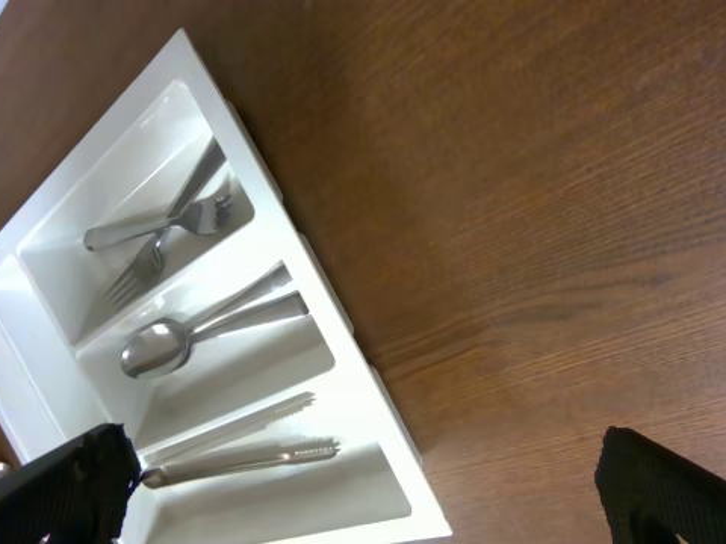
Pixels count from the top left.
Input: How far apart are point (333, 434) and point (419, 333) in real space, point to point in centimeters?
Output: 11.0
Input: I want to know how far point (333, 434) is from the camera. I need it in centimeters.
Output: 36.6
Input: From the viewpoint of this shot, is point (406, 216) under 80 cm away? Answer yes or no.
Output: Yes.
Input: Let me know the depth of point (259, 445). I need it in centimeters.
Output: 40.0
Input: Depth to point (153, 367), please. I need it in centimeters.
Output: 40.1
